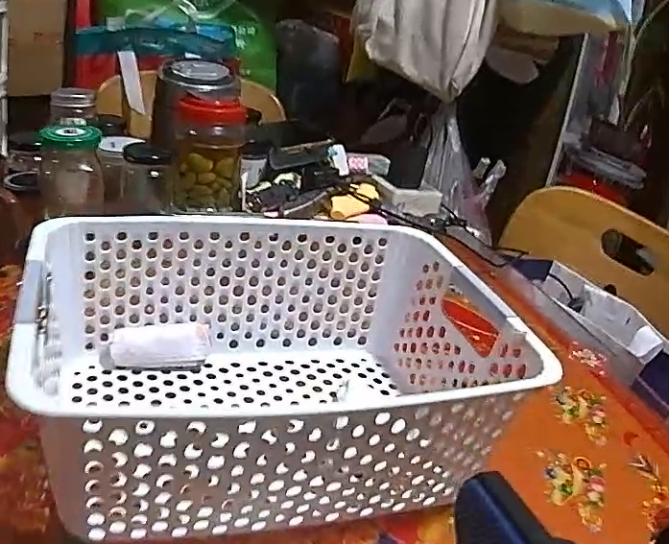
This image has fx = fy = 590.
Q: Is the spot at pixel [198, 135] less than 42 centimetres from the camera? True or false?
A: False
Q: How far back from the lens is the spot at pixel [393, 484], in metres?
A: Roughly 0.332 metres.
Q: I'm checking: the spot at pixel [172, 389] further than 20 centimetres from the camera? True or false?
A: True
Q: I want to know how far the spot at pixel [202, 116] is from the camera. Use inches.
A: Somewhere near 26.6 inches.
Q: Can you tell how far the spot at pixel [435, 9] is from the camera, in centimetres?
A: It's about 92.7 centimetres away.
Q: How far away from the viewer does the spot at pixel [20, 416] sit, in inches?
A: 14.4 inches or so.
